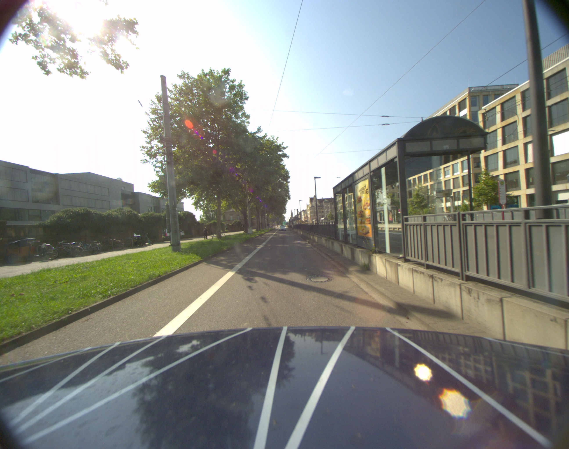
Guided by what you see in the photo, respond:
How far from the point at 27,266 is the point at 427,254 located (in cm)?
1766

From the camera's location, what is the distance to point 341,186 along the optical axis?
813cm

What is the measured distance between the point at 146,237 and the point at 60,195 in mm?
45568

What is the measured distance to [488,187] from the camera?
1089 inches

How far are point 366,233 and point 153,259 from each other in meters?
9.76

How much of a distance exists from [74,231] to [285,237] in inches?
714

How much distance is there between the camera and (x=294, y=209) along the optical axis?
150 ft

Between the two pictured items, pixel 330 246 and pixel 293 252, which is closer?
pixel 330 246

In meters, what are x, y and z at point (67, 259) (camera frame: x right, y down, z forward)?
(-13.72, 2.05, 12.59)

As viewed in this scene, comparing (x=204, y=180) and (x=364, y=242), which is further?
(x=204, y=180)

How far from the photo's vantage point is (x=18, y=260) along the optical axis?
11.0 m

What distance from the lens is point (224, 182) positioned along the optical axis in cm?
1855

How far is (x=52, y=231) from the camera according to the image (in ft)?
44.9

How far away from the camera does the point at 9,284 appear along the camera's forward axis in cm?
643

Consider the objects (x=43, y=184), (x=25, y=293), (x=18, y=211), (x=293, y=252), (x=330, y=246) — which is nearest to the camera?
(x=25, y=293)

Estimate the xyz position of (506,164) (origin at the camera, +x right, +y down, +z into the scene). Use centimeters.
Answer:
(3499, -976, 3162)

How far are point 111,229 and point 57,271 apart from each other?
12127 millimetres

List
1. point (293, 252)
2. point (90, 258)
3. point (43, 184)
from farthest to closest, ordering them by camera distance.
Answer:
point (43, 184)
point (90, 258)
point (293, 252)

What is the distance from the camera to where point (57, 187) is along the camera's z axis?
44.9 metres

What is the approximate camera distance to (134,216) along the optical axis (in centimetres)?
2035

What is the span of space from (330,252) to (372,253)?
15.6 feet

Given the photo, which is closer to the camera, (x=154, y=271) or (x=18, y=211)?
(x=154, y=271)

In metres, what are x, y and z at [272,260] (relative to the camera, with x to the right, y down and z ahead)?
(-0.60, 1.57, 9.30)
